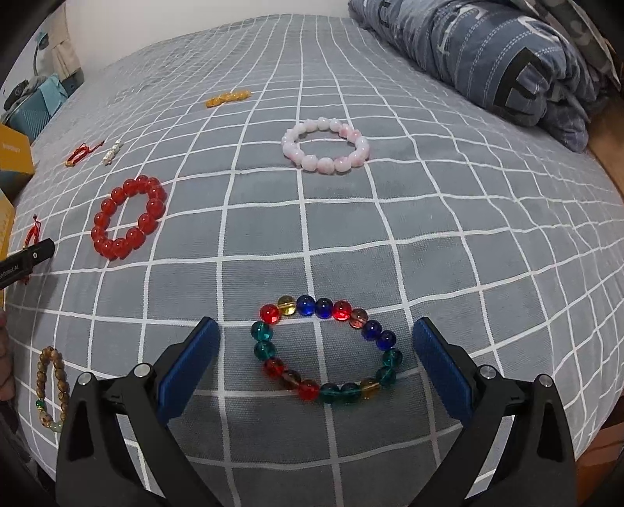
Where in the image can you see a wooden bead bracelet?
(51, 386)

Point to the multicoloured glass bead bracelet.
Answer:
(328, 351)

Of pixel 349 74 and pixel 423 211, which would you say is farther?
pixel 349 74

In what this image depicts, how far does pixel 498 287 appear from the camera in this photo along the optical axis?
117mm

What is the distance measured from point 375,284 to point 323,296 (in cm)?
2.8

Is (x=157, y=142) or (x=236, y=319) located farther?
(x=157, y=142)

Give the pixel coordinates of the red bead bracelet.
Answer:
(129,218)

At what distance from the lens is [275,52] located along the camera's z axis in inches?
16.92

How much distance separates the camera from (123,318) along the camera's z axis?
0.105 metres

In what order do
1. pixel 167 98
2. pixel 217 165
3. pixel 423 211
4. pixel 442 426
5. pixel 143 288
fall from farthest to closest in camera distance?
1. pixel 167 98
2. pixel 217 165
3. pixel 423 211
4. pixel 143 288
5. pixel 442 426

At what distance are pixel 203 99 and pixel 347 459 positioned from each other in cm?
39.8

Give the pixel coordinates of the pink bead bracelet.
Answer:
[326,150]

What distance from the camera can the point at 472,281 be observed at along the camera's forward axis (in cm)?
12.0

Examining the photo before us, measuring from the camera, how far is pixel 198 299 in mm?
116

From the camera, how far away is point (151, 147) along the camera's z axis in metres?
0.189

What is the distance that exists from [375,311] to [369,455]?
7.3 cm

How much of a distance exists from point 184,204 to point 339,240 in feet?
0.360

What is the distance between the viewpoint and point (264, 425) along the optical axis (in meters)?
0.086

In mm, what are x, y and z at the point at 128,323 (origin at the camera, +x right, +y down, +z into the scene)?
(-112, 41, 104)

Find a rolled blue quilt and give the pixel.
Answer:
[507,59]

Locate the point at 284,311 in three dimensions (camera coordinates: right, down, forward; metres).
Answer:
(-0.017, 0.028, 0.116)

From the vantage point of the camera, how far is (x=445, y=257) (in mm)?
129
